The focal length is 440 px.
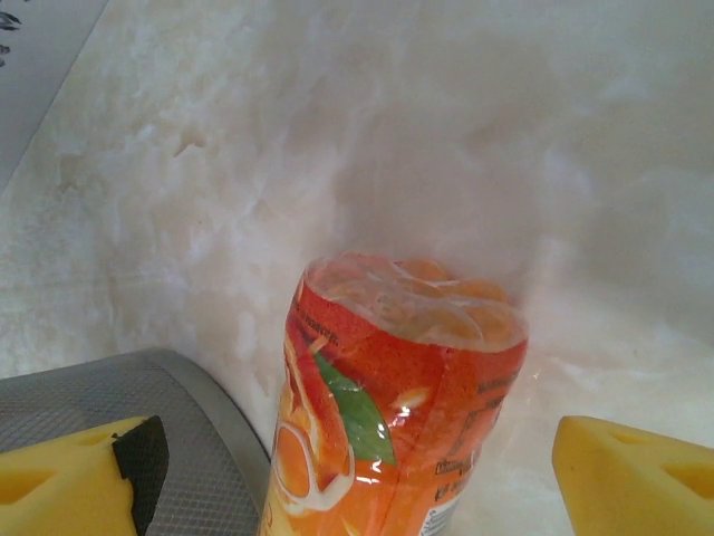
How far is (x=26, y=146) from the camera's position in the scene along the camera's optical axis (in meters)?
0.359

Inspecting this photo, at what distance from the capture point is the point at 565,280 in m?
0.127

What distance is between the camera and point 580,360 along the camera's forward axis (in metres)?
0.127

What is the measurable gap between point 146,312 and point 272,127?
152mm

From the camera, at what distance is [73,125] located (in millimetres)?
306

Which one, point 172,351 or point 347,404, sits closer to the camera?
point 347,404

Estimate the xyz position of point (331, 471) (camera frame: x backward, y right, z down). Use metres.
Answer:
(-0.106, -0.006, 0.048)

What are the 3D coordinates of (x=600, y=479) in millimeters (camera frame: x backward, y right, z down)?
(-77, 43, 37)

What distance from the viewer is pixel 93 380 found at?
0.684ft

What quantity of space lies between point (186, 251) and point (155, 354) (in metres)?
0.065

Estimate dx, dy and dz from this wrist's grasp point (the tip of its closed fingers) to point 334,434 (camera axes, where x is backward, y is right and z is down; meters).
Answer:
(-0.010, -0.006, 0.003)

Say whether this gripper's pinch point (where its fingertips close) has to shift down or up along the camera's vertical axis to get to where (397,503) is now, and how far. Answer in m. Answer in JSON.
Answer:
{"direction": "down", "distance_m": 0.020}

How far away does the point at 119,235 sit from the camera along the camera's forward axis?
282 millimetres

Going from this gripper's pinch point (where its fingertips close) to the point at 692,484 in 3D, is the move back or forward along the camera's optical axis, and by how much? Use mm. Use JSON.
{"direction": "back", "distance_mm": 22}

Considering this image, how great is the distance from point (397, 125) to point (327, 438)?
0.106 meters

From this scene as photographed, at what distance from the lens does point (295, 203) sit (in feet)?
0.615

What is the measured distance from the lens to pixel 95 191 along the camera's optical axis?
0.297 m

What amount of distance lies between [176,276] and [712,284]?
23.6 cm

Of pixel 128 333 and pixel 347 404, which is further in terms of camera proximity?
pixel 128 333

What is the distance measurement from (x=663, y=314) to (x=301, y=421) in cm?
9.8

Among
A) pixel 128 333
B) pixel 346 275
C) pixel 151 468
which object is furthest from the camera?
pixel 128 333

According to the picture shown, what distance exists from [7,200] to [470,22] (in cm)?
44.9

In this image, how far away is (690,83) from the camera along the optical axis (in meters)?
0.105

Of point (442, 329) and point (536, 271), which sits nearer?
point (442, 329)

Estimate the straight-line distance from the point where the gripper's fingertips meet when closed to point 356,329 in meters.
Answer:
0.023

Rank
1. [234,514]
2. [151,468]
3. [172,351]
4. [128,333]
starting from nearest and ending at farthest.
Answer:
1. [151,468]
2. [234,514]
3. [172,351]
4. [128,333]

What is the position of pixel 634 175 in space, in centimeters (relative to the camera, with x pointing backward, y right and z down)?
(-11.4, 7.3, -2.5)
